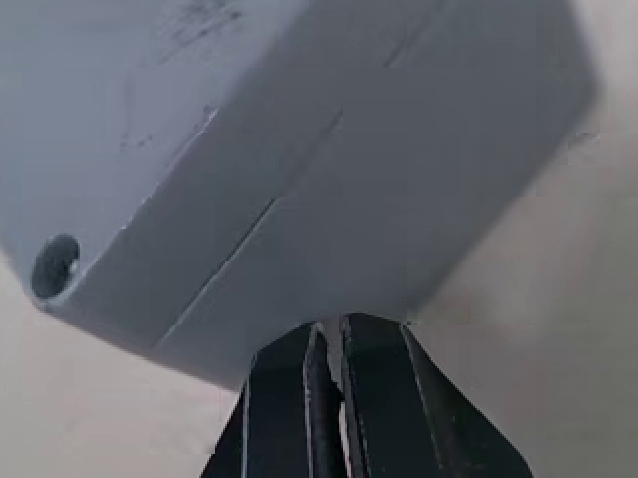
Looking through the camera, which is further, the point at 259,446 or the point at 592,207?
the point at 592,207

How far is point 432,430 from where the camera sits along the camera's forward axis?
0.232 feet

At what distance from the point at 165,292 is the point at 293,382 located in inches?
0.74

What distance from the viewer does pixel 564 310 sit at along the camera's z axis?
0.12 metres

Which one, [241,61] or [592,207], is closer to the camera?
[241,61]

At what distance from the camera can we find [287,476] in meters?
0.07

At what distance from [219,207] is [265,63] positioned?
18mm

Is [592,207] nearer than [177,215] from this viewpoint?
No

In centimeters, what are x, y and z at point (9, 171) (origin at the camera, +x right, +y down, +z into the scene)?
(-3.6, -0.8, 9.0)

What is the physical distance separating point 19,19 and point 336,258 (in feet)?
0.16

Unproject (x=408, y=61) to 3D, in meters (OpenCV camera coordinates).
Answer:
(0.010, -0.021, 0.095)

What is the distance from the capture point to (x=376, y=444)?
2.77 inches

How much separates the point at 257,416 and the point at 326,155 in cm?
3.2

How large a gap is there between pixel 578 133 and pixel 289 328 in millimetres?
57

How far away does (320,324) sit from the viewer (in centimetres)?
10.6

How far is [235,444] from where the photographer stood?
7.7cm

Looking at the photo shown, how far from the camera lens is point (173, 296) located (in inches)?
3.63

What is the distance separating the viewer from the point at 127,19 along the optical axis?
0.09 metres

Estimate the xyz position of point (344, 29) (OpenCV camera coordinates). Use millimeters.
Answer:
(3, -23, 90)

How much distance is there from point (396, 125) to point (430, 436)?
0.04 m

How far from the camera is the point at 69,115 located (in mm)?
89
